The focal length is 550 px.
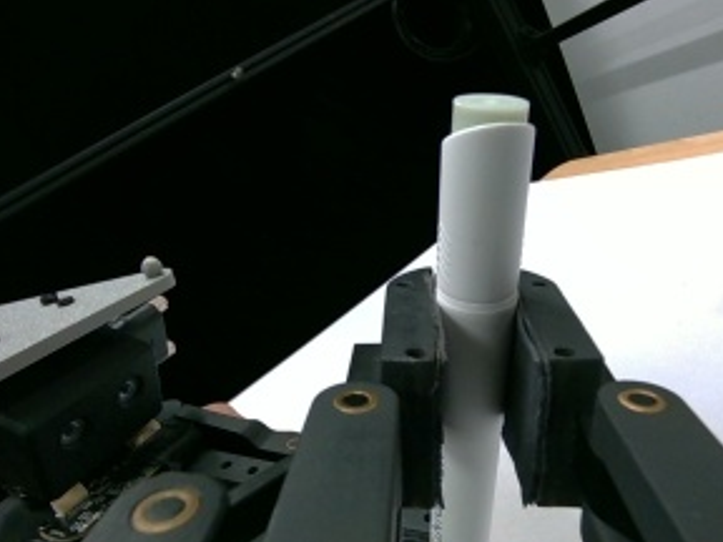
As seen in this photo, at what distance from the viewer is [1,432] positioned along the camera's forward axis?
0.146 metres

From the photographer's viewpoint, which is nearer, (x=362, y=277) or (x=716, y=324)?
(x=716, y=324)

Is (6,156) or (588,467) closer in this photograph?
(588,467)

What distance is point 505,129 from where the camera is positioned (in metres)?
0.074

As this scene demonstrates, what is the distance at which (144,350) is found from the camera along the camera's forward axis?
176mm

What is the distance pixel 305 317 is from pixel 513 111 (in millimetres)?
1387

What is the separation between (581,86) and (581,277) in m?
1.619

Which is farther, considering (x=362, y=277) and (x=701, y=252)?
(x=362, y=277)

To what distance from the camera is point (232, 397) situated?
1383mm

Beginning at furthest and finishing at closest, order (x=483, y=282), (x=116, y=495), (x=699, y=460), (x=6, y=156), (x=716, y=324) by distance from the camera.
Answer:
(x=6, y=156) > (x=716, y=324) > (x=116, y=495) > (x=483, y=282) > (x=699, y=460)

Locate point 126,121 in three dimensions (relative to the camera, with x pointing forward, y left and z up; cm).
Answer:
(125.1, 50.5, 32.5)

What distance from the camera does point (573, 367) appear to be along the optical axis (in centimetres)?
7.0

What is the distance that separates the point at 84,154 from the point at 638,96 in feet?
4.979

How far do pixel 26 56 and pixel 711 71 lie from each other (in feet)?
5.360

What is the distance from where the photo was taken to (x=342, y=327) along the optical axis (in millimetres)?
606

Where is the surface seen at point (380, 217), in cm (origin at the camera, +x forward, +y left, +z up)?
(151.6, -5.7, 14.9)

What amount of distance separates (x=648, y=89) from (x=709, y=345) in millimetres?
1596

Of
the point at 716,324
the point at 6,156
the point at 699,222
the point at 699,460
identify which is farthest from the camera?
the point at 6,156

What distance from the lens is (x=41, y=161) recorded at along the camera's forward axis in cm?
119.6

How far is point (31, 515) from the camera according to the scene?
0.157 m

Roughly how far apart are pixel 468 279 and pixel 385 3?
155.0 cm

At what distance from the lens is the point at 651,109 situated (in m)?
1.595

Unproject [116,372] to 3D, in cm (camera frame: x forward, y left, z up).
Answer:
(16.9, 7.2, -3.0)
